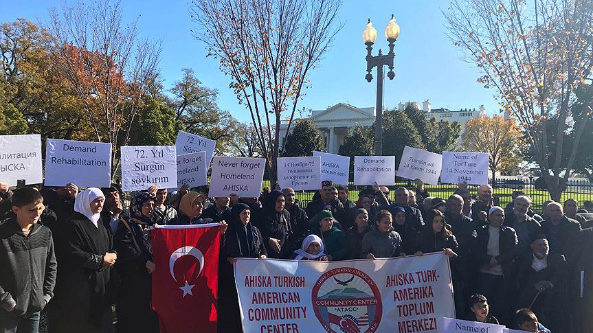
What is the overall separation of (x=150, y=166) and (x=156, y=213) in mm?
2043

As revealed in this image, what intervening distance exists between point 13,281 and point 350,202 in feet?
21.0

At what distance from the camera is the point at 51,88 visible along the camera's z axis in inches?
1254

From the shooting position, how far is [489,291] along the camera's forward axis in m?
5.65

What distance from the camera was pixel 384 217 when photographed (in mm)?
5483

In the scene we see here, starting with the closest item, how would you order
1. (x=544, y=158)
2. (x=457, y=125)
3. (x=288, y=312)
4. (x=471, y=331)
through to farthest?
(x=471, y=331)
(x=288, y=312)
(x=544, y=158)
(x=457, y=125)

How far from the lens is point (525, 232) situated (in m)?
5.93

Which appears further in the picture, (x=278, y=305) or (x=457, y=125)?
(x=457, y=125)

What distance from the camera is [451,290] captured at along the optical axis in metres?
5.16

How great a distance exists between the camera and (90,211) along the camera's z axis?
452 centimetres

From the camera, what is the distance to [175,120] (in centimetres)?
4161

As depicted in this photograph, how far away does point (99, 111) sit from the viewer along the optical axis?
27404 mm

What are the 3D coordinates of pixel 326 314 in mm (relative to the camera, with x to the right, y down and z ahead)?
(339, 1692, 4885)

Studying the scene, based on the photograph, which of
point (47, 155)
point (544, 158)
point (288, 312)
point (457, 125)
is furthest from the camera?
point (457, 125)

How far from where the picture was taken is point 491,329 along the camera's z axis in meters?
3.96

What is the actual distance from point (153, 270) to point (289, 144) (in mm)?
32859

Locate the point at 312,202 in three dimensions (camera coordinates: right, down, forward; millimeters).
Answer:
(304, 671, 7862)

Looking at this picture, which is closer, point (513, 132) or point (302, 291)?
point (302, 291)

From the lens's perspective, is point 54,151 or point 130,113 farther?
point 130,113

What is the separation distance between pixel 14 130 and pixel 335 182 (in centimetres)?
2553

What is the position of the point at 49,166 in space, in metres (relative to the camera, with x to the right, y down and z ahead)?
(-3.88, 0.00, 6.71)

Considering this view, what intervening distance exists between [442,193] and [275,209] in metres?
21.0

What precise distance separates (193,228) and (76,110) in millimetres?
30452
